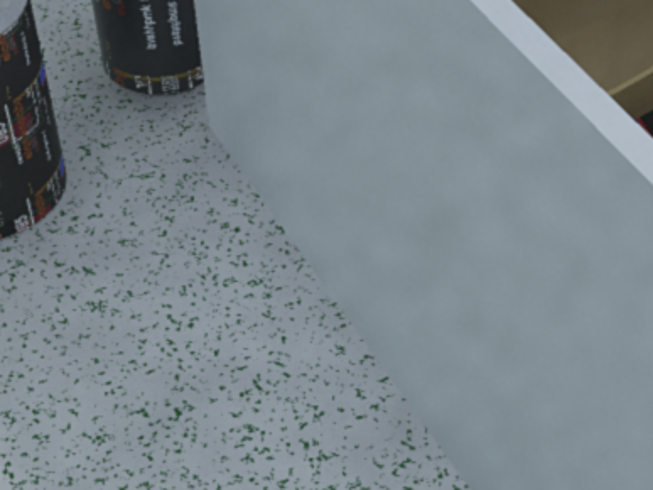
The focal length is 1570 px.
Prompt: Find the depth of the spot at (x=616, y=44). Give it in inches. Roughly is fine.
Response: 24 inches.

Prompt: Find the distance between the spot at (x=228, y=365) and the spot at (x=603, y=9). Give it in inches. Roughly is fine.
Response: 8 inches.

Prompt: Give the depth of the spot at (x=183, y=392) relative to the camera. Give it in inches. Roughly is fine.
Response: 25 inches.

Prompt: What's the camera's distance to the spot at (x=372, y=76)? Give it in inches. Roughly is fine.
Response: 21 inches.

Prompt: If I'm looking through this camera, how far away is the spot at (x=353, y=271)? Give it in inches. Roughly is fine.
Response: 25 inches.

